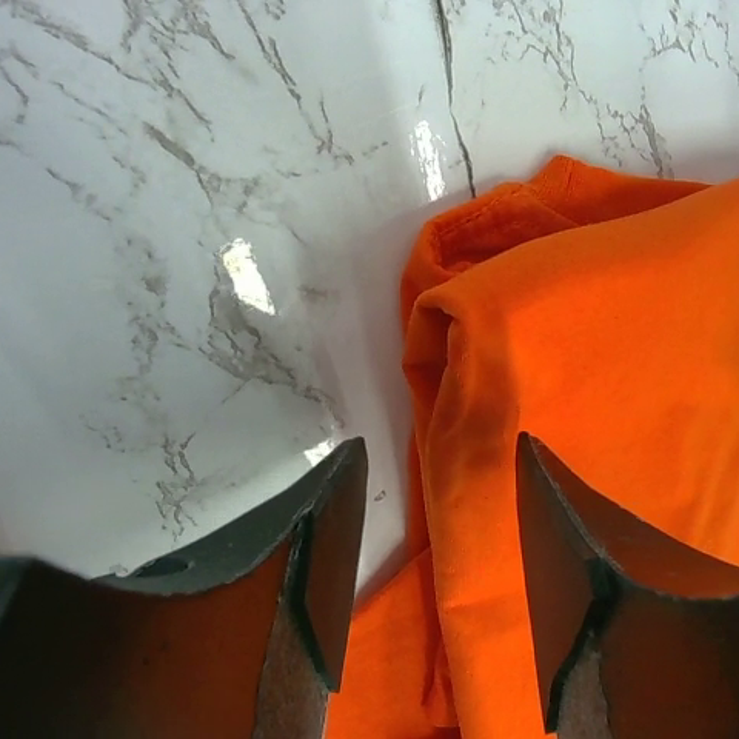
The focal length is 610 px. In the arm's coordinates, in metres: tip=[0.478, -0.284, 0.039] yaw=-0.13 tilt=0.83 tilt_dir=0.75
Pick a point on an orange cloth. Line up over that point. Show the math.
Orange cloth: at (591, 308)
Spot straight below the gripper: (437, 447)
Offset right in the image ≈ 0.046 m
Offset up in the image ≈ 0.030 m
Image right, in the arm's axes = (cos(yaw), sin(yaw)) = (cos(-0.13), sin(-0.13)) = (0.992, -0.130)
Image up, in the arm's axes = (-sin(yaw), cos(yaw)) = (0.130, 0.992)
Move = offset right × image right + offset up × image up = 0.046 × (0.992, -0.130) + 0.030 × (0.130, 0.992) = (0.050, 0.024) m
Target = tip + move = (0.478, -0.284) + (0.050, 0.024) = (0.528, -0.260) m
Length of the move = √(0.050² + 0.024²) = 0.055 m
Lined up before the move (within 0.02 m)? 0.055 ≥ 0.02, so no
